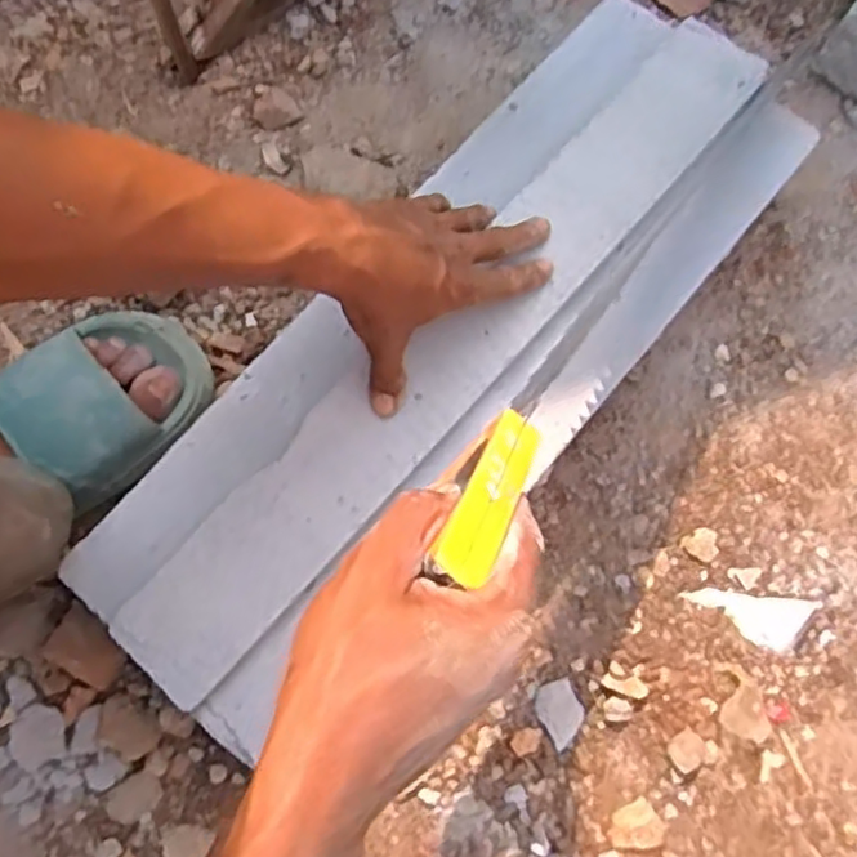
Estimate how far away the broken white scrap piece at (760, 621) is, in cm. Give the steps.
Endpoints: (682, 594), (817, 611)
Physical size ≈ 10.0 cm
Size in the image = sqrt((817 - 682)^2 + (611 - 594)^2) = 136 px
Focal length ≈ 840 px
Depth = focal length * physical size / size in the image = 840 * 10.0 / 136 = 61.8 cm
